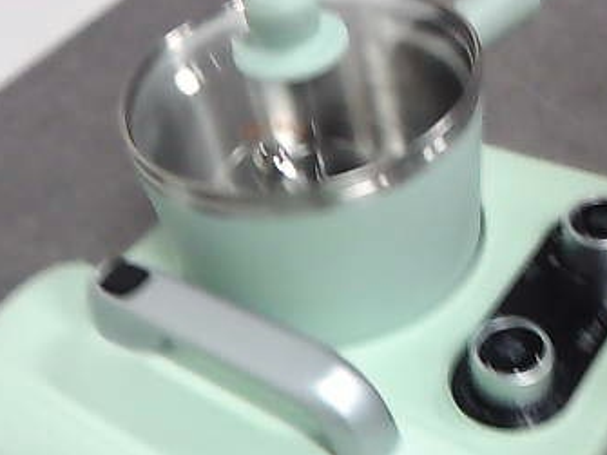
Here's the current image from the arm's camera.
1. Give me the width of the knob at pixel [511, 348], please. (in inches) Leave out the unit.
1.3
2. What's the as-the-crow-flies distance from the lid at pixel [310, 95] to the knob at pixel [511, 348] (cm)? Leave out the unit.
13.4
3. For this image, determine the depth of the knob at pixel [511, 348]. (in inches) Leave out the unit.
12.9
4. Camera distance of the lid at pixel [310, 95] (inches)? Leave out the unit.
13.6
